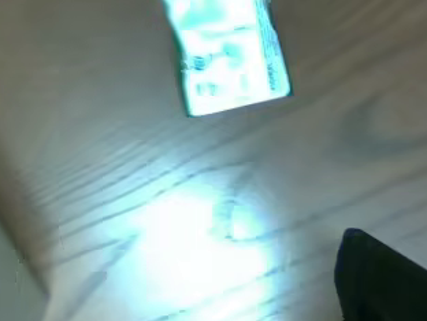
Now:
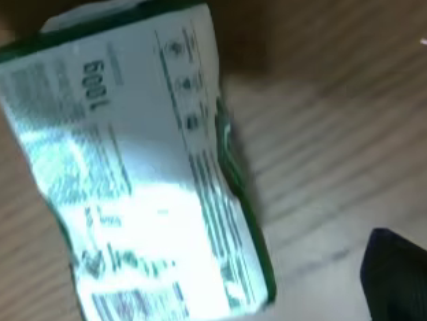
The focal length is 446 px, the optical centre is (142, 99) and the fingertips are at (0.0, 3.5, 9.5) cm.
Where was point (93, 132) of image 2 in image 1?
out of view
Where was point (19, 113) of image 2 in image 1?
out of view
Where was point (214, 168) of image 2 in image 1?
[265, 7]
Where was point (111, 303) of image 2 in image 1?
[205, 89]
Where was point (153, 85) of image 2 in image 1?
out of view
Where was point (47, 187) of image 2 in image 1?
[175, 19]
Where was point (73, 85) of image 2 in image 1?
out of view
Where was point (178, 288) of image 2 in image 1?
[244, 78]
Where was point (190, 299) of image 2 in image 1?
[250, 85]
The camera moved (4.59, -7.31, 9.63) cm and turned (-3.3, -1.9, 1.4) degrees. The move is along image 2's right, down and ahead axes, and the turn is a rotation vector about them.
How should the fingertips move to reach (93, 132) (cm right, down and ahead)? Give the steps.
Match in image 1: out of view, so can't triangulate
Depth by eye ≈ 10.6 cm
Right of the camera = (x − centre x) × depth / focal length = (93 − 142) × 10.6 / 446 = -1.2 cm
Down from the camera = (y − centre y) × depth / focal length = (132 − 99) × 10.6 / 446 = 0.8 cm
From the fingertips = (right, down, depth) − fingertips = (-1.2, 0.8, 10.6) − (0.0, 3.5, 9.5) = (-1.2, -2.7, 1.1) cm
Between the fingers? no
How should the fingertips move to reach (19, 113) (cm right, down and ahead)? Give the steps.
Match in image 1: out of view, so can't triangulate
Depth by eye ≈ 10.8 cm
Right of the camera = (x − centre x) × depth / focal length = (19 − 142) × 10.8 / 446 = -3.0 cm
Down from the camera = (y − centre y) × depth / focal length = (113 − 99) × 10.8 / 446 = 0.3 cm
From the fingertips = (right, down, depth) − fingertips = (-3.0, 0.3, 10.8) − (0.0, 3.5, 9.5) = (-3.0, -3.2, 1.3) cm
Between the fingers? no
